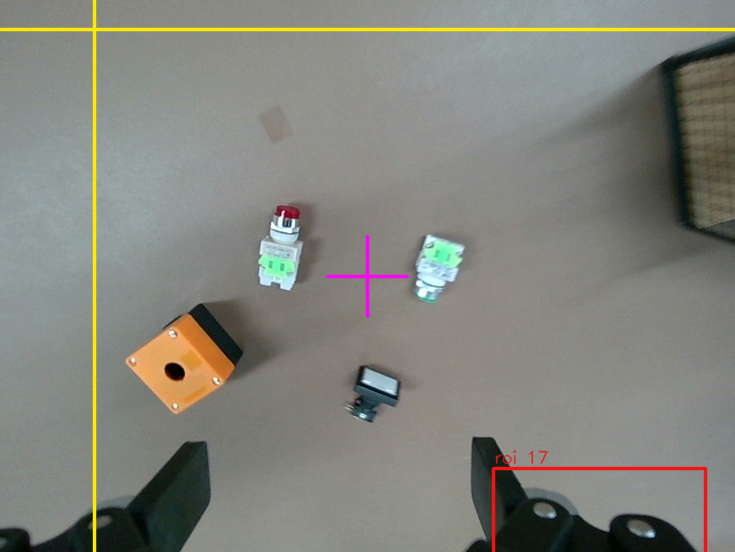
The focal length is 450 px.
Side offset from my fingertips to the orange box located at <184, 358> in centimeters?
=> The side-to-side move that centers the gripper on the orange box located at <184, 358> is 17.6 cm left.
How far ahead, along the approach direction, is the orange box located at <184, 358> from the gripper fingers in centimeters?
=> The approach-axis offset between the TCP and the orange box located at <184, 358> is 27.3 cm.
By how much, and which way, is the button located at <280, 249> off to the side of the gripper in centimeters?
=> Compared with the fingertips, the button located at <280, 249> sits off to the side by 7.9 cm left.
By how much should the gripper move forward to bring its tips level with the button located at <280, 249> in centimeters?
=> Along where the gripper points, the separation between its tips and the button located at <280, 249> is 28.2 cm.
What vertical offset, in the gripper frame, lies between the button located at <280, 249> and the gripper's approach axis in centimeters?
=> Viewed through the wrist-mounted camera, the button located at <280, 249> is displaced vertically from the gripper's boresight by 6.9 cm up.
